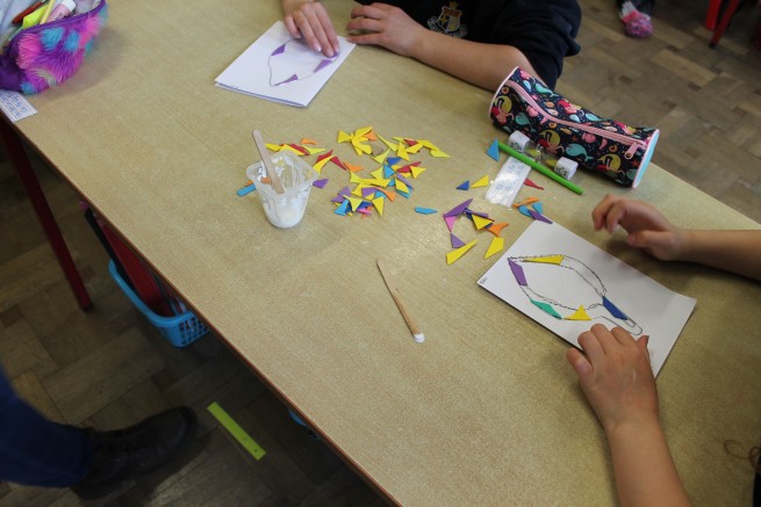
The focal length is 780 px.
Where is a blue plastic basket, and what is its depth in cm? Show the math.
Position in the image: (164, 325)
Edges: (108, 272), (196, 339)
Span in pixels = √((196 - 108)² + (339 - 272)²) = 111 px
Physical span ≈ 20.1 cm
Distance from the camera = focal length · physical span / span in pixels = 780 · 20.1 / 111 = 141.2 cm
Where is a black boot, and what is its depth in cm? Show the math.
Position in the image: (136, 450)
Edges: (72, 490), (194, 414)
Span in pixels = √((194 - 72)² + (490 - 414)²) = 144 px
Physical span ≈ 24.0 cm
Distance from the camera = focal length · physical span / span in pixels = 780 · 24.0 / 144 = 130.0 cm
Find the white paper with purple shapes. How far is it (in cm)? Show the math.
Position in the image: (281, 69)
Edges: (217, 77), (345, 58)
Span in pixels = √((345 - 217)² + (77 - 58)²) = 129 px
Physical span ≈ 19.7 cm
Distance from the camera = focal length · physical span / span in pixels = 780 · 19.7 / 129 = 119.1 cm
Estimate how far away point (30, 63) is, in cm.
107.8
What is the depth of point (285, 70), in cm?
118.8
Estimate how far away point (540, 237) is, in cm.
102.1
